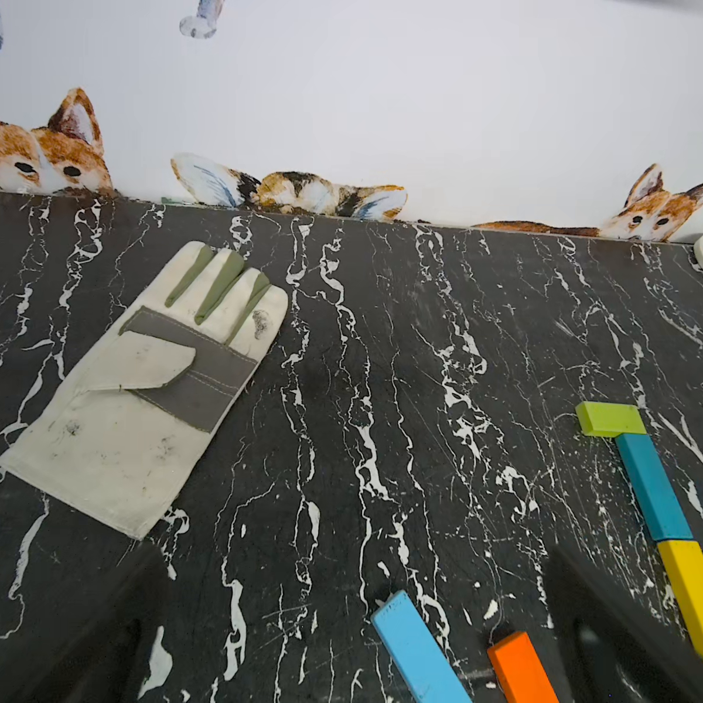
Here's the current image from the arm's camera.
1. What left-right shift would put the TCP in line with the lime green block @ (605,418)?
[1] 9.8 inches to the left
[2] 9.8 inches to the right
2
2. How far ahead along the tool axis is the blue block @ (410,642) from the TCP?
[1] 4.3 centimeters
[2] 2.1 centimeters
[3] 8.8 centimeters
3
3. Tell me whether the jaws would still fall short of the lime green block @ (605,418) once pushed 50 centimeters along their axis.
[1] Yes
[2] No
2
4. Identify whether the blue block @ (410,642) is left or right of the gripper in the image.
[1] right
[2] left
1
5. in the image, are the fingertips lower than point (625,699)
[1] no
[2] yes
1
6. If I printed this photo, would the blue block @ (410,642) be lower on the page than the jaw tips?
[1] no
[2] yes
2
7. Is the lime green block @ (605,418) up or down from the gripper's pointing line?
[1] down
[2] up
1
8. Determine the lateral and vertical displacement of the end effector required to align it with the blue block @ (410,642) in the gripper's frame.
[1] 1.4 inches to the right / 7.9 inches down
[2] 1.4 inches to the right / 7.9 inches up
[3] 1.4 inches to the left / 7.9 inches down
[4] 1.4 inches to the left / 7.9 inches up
1
